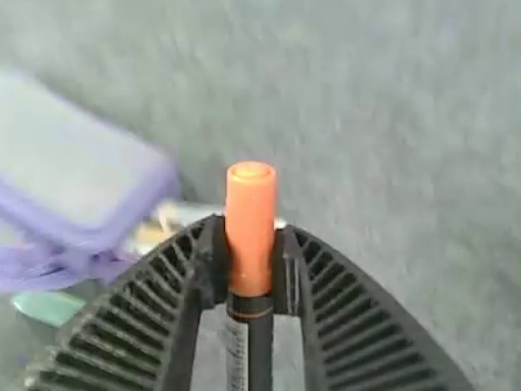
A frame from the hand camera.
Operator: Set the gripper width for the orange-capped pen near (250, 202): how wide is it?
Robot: 1.1 centimetres
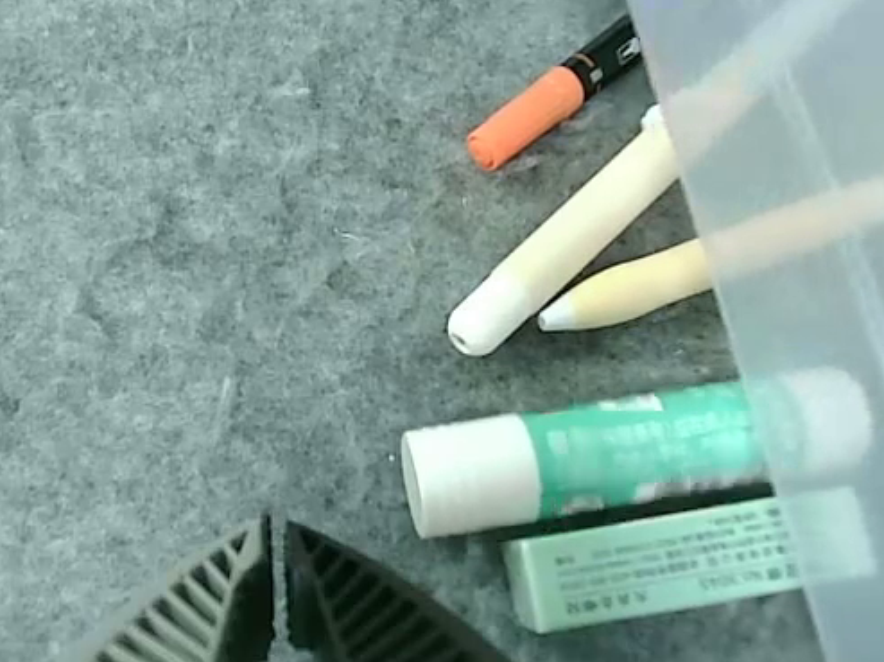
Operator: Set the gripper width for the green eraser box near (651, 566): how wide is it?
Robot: 1.5 centimetres
